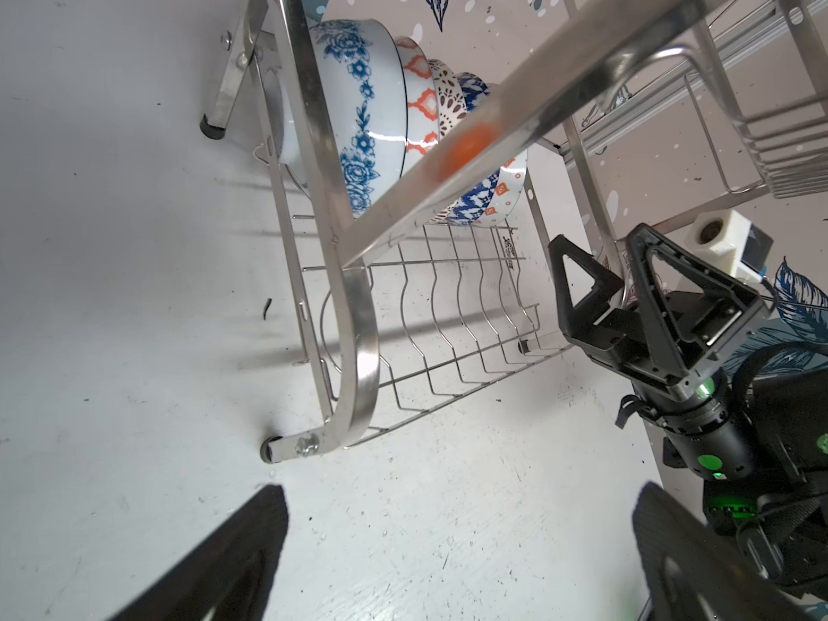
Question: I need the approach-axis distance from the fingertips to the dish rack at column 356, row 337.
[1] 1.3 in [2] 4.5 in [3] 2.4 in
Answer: [3] 2.4 in

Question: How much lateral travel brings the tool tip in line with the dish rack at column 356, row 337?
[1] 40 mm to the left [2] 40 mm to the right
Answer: [1] 40 mm to the left

